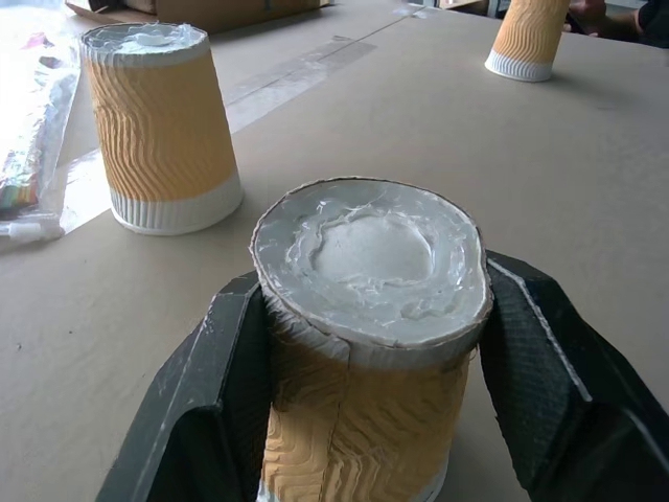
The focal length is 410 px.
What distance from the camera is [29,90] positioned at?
27.8 centimetres

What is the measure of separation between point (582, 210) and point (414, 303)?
0.21 meters

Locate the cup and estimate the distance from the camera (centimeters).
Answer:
(366, 344), 7.0 centimeters

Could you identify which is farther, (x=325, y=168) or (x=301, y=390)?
(x=325, y=168)

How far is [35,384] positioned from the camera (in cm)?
13.5

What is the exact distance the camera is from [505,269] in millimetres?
85

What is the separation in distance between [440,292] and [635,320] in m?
0.15

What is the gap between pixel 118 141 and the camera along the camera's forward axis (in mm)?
177

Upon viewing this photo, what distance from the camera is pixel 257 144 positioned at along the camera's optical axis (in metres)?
0.27

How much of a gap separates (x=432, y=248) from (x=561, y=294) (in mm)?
28

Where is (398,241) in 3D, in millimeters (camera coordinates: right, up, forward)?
(14, 2, 93)

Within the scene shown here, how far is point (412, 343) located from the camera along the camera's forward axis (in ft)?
0.23

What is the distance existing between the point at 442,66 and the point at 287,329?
1.369 feet

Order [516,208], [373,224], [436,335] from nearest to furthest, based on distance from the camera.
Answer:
[436,335]
[373,224]
[516,208]

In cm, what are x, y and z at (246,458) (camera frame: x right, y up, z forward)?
(-1.5, -3.4, 6.7)

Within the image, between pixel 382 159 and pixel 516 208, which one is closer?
pixel 516 208

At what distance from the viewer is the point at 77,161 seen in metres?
0.24

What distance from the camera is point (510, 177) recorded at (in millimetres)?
264
